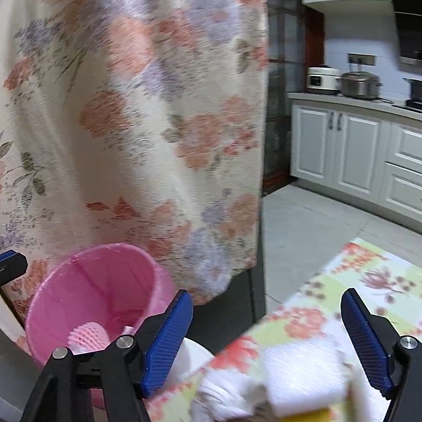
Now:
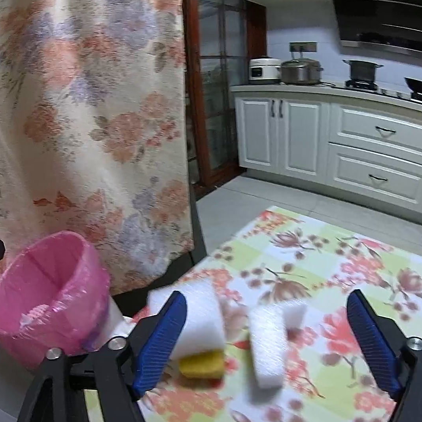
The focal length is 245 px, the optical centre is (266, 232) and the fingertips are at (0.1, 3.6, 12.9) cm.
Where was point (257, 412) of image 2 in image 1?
out of view
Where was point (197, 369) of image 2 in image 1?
out of view
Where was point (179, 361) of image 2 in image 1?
[285, 418]
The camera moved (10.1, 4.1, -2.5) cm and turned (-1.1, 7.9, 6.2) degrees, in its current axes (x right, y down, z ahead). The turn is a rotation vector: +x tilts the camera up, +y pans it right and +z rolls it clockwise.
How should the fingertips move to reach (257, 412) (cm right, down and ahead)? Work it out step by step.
In image 1: out of view, so can't triangulate
Depth ≈ 19.7 cm
Right of the camera ≈ -0.9 cm
Down from the camera ≈ 18.2 cm
From the fingertips = (right, down, depth) - fingertips = (-0.9, 18.2, 19.7) - (0.1, 3.6, 12.9) = (-1.0, 14.6, 6.8) cm
Between the fingers? no
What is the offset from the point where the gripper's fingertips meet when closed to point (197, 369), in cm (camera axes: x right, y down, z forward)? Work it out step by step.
In image 1: out of view, so can't triangulate
Depth ≈ 21.0 cm
Right of the camera ≈ -6.9 cm
Down from the camera ≈ 13.7 cm
From the fingertips = (right, down, depth) - fingertips = (-6.9, 13.7, 21.0) - (0.1, 3.6, 12.9) = (-7.0, 10.1, 8.1) cm
Between the fingers? no
